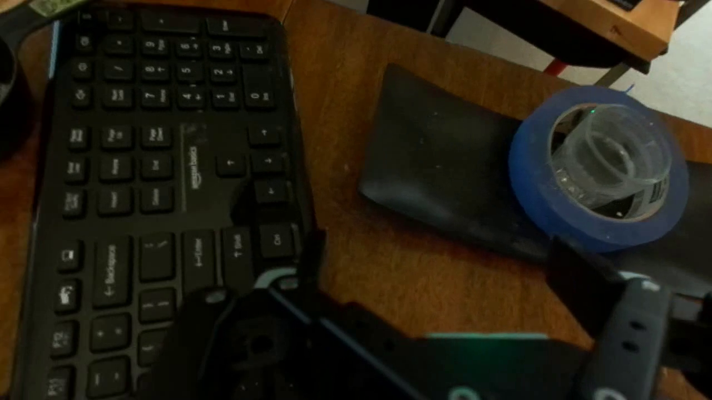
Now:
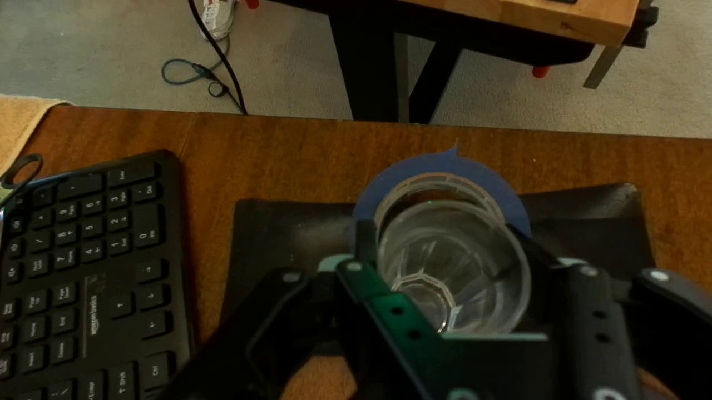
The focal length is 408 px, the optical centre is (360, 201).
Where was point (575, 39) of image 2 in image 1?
[617, 45]
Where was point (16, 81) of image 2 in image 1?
out of view
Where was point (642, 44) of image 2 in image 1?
[646, 70]
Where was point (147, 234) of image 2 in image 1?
[260, 95]
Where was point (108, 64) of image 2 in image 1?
out of view
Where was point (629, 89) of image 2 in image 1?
hidden
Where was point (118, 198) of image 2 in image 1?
[221, 48]
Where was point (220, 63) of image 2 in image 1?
out of view
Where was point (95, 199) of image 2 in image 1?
[192, 42]
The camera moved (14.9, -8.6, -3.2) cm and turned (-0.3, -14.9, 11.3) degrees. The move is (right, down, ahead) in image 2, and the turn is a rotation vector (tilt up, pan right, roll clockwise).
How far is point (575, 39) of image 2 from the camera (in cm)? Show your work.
Match in image 1: (617, 45)
Lens distortion: small
Corrected for the turn = (617, 45) rotated by (0.3, 14.9, -11.3) degrees = (750, -64)
Shift in x = 750 - 575 = 175 px
Pixels from centre = 750 - 360 = 390 px
Depth = (focal length * move right - pixels from centre * move ahead) / shift = (408 * 14.9 - 390 * (-3.2)) / 175 = (6079.2 - (-1248)) / 175 = 7327.2 / 175 = 41.9 cm
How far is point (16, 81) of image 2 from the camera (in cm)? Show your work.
Match in image 1: out of view, so can't triangulate
Depth by eye ~ 151.1 cm
